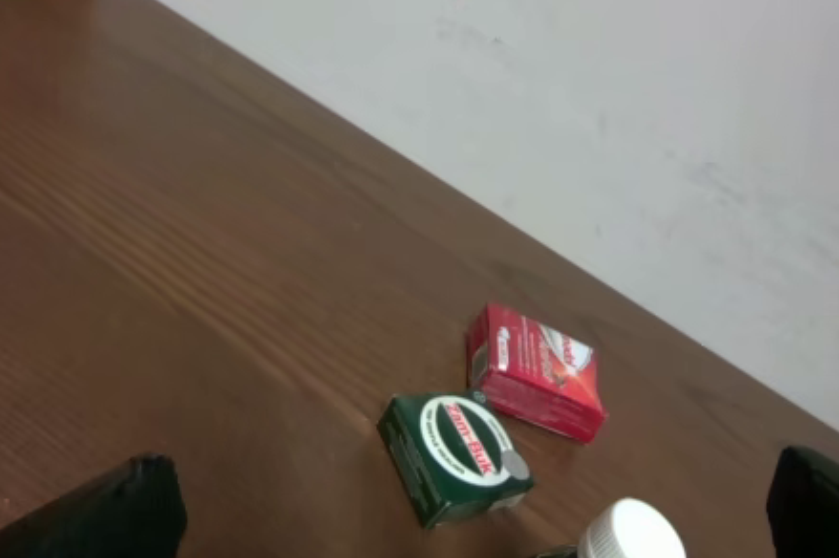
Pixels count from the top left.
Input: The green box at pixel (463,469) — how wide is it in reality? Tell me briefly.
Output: 2.4 inches wide.
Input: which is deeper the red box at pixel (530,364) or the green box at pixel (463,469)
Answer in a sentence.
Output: My answer is the red box.
